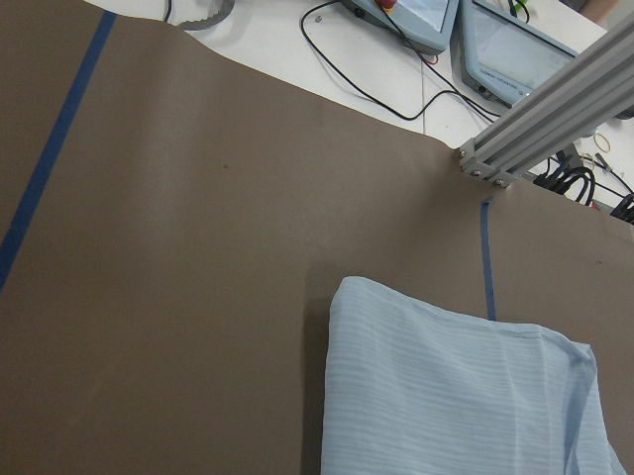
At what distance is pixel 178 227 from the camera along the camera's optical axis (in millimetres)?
341

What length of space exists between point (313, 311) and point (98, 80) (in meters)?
0.25

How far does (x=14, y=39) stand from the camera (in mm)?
343

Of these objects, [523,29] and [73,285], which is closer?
[73,285]

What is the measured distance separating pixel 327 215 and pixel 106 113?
19.4cm

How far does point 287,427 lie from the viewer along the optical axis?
320 mm

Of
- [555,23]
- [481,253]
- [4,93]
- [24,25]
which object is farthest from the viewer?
[555,23]

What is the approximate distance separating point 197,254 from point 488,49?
68.4 cm

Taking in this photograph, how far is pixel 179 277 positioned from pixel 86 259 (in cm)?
6.1

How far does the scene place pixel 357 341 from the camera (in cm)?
34.6

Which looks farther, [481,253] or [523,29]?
[523,29]

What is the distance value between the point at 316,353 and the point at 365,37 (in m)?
0.53

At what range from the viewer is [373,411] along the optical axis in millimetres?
337

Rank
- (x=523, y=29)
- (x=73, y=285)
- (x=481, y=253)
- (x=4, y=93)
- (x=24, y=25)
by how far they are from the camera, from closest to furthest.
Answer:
(x=73, y=285) < (x=4, y=93) < (x=24, y=25) < (x=481, y=253) < (x=523, y=29)

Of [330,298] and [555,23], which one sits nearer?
[330,298]

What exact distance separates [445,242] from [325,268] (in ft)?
0.46

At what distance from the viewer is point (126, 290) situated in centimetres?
30.8

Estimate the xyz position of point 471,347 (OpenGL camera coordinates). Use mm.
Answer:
(139, -98, -415)

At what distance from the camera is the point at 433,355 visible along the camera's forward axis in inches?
15.55

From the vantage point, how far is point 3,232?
0.949 ft

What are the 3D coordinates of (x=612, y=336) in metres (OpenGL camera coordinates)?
(0.329, -0.109, -0.509)

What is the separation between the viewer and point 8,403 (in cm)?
25.7

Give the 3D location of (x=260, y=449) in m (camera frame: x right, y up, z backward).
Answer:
(-0.038, -0.140, -0.306)
